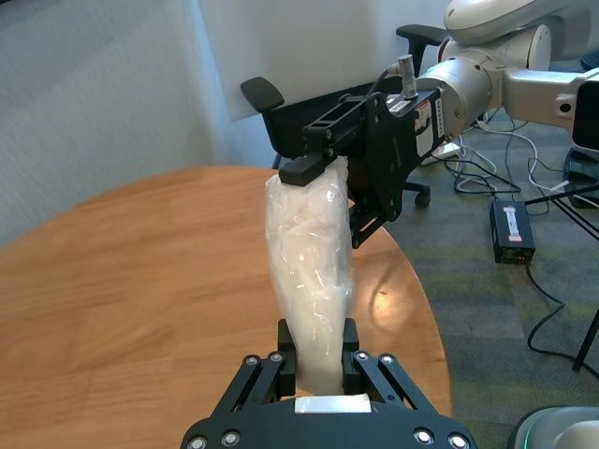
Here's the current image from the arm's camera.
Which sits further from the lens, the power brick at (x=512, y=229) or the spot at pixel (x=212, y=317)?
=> power brick at (x=512, y=229)
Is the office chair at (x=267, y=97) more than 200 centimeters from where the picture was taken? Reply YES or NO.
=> NO
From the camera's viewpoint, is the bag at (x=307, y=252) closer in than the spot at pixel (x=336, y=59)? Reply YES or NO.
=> YES
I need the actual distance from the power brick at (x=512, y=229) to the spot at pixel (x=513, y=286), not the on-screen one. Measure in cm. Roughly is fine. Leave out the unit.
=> 20
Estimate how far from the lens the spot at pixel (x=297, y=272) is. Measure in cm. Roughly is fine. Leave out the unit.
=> 17
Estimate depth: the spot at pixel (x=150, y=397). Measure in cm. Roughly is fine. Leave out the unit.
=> 31
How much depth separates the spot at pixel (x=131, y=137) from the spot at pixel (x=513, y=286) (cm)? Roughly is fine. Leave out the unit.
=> 34
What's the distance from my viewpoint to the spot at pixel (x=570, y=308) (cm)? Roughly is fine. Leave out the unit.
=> 107
